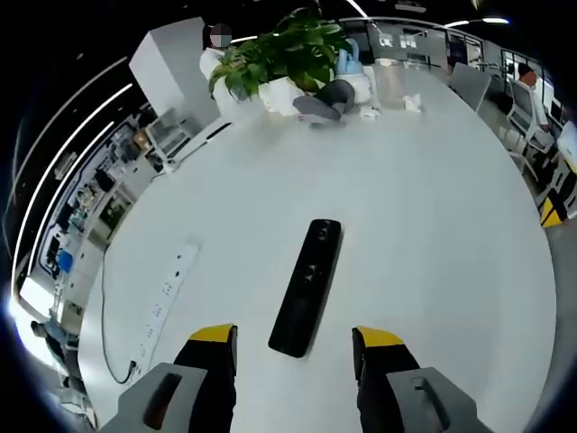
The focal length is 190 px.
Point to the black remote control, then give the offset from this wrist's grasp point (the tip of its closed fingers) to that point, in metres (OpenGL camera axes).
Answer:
(306, 287), offset (0.010, -0.004, -0.060)

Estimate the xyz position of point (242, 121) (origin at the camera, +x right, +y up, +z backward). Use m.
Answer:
(-0.209, 0.416, -0.603)

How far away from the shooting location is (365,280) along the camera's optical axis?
0.180 metres

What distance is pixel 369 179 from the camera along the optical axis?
255 millimetres

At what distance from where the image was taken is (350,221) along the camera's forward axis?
225 millimetres

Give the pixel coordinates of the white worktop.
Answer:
(433, 244)

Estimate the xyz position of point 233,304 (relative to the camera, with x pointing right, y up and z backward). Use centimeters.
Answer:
(-7.7, -8.5, -20.7)

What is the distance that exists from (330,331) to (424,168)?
0.867 feet

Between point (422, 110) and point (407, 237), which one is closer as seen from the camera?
point (407, 237)

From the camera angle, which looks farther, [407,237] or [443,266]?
[407,237]

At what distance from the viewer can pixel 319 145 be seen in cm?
34.1

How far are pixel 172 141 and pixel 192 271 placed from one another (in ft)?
7.937

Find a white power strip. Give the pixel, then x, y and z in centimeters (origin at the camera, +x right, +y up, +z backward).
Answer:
(169,293), at (-21.0, -9.8, -24.5)

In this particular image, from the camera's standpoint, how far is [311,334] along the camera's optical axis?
0.533 ft

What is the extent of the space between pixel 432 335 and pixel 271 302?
0.556 ft

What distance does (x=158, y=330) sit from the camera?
0.690 ft

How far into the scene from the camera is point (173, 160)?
546mm

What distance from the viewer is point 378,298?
0.166 metres

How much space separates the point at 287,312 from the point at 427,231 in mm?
180

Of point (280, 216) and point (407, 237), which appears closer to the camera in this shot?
point (407, 237)
